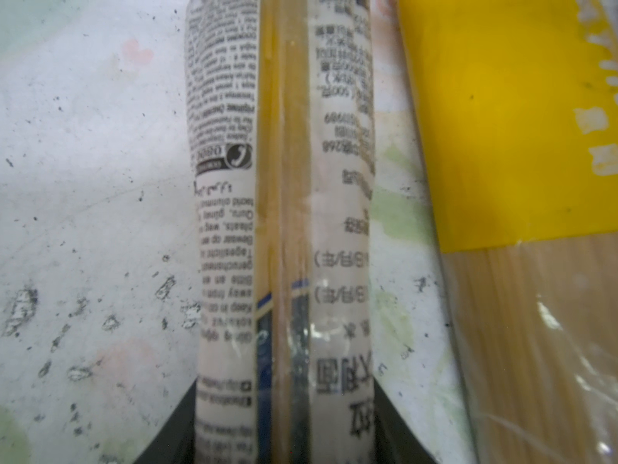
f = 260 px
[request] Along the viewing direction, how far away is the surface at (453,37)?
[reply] 9.8 centimeters
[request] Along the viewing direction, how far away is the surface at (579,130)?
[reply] 9.0 centimeters
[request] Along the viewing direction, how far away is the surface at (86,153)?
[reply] 10.6 centimeters
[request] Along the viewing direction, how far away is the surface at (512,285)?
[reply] 8.9 centimeters
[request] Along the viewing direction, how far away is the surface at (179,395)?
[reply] 9.7 centimeters
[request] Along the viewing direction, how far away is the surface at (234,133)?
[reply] 6.8 centimeters
